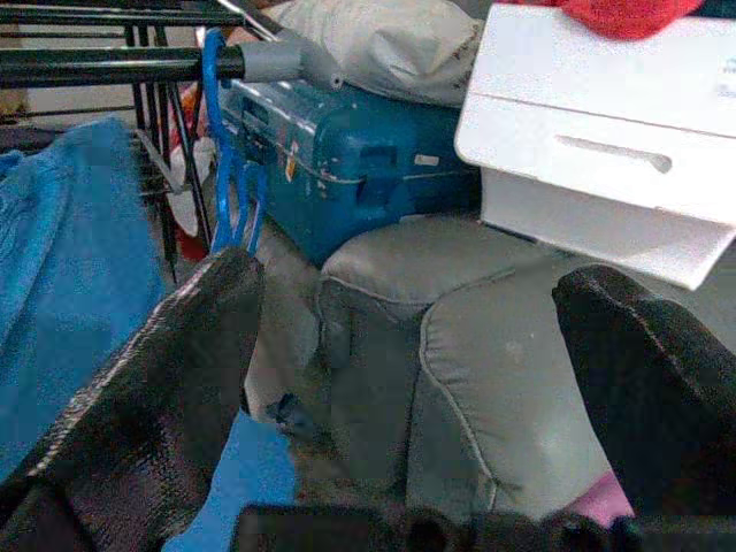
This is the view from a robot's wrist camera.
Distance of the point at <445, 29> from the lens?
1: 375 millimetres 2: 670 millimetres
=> 2
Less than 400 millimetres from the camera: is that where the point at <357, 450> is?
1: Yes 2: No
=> 2
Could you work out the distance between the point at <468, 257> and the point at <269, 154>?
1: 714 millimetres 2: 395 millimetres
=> 2
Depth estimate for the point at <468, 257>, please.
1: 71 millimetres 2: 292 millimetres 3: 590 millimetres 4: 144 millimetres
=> 3
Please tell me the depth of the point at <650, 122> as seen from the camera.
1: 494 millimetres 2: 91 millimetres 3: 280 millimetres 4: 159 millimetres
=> 1
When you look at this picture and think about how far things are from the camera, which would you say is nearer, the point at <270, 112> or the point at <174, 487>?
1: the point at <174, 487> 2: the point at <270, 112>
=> 1
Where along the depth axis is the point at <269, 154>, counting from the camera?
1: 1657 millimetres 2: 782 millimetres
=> 2
